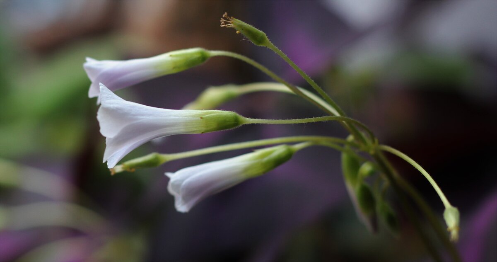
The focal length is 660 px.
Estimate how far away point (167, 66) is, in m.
0.098
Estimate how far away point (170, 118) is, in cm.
8.7
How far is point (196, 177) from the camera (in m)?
0.094
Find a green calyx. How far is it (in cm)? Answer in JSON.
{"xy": [141, 163], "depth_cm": 9.5}
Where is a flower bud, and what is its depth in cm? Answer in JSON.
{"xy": [139, 69], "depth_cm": 9.9}
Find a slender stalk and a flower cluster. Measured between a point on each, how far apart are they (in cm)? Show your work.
Slender stalk: at (223, 147), depth ≈ 9.6 cm
Flower cluster: at (247, 165), depth ≈ 9.6 cm
Difference across the image ≈ 0.4 cm
Depth difference = 9.6 - 9.6 = 0.0 cm
Total distance = √(difference across the image² + depth difference²) = √(0.4² + 0.0²) = 0.4 cm
